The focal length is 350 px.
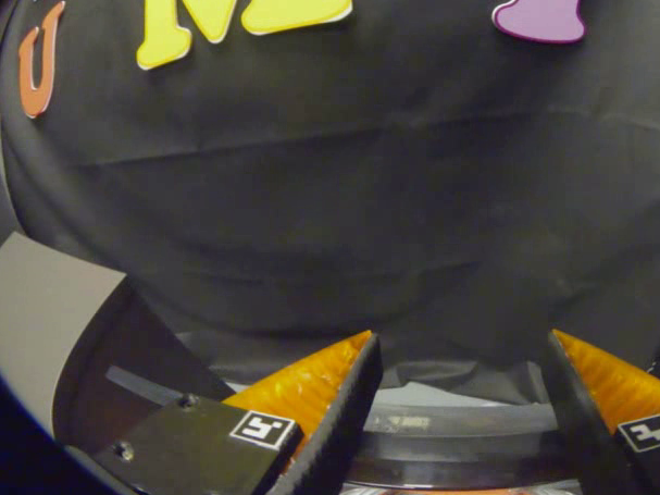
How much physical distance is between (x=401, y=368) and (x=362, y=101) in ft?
2.951

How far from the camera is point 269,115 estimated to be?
46.6 cm

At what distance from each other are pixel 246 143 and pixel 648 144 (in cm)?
59.3

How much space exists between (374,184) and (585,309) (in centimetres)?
50.3

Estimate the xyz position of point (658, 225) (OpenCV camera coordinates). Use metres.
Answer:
(0.483, -0.022, 0.355)

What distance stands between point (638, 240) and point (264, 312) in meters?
0.817

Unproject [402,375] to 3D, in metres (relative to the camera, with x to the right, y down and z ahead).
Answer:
(0.197, 0.477, 1.053)

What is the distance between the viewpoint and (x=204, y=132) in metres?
0.506

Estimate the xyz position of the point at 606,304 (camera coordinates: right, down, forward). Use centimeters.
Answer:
(50.2, 14.6, 50.6)

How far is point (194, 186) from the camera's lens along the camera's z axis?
0.589 meters

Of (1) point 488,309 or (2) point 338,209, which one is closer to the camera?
(2) point 338,209

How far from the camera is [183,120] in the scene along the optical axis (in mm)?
499

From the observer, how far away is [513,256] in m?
0.574

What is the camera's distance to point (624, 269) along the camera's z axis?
443mm

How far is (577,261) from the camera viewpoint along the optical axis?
0.506m

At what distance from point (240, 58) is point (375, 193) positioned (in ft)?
1.031

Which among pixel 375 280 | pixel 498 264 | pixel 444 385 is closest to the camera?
pixel 498 264

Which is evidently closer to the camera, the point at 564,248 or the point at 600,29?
the point at 600,29

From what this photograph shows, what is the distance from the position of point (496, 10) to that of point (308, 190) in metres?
0.402

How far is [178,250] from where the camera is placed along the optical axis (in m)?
0.742

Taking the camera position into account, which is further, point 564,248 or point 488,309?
point 488,309

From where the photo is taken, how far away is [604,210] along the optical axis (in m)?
0.411

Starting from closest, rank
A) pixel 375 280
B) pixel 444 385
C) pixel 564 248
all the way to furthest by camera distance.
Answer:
pixel 564 248
pixel 375 280
pixel 444 385
